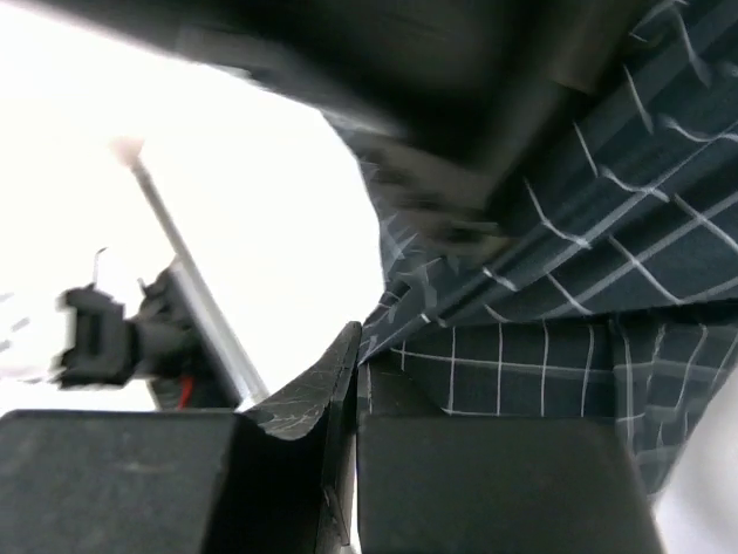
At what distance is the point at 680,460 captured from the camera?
0.238 m

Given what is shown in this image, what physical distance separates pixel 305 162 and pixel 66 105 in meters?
0.326

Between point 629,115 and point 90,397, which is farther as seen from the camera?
point 90,397

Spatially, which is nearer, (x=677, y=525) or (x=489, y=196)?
(x=489, y=196)

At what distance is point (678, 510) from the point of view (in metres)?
0.238

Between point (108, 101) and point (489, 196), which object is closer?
point (489, 196)

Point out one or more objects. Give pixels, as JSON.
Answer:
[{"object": "pillowcase", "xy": [558, 347]}]

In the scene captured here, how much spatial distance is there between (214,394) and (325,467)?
0.438 metres

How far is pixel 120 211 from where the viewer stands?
2.066 ft

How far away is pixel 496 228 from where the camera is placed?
0.114 metres

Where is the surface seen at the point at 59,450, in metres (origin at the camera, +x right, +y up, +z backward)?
(-0.022, -0.012, -0.033)

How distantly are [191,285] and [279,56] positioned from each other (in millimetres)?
463

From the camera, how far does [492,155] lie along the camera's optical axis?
106 millimetres

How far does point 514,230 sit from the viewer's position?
11.1 cm

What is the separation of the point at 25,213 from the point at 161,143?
0.633 feet

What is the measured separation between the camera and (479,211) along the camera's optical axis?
113 mm

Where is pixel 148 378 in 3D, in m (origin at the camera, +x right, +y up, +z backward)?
(-0.217, -0.100, -0.455)

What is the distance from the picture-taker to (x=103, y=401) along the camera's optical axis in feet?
1.836
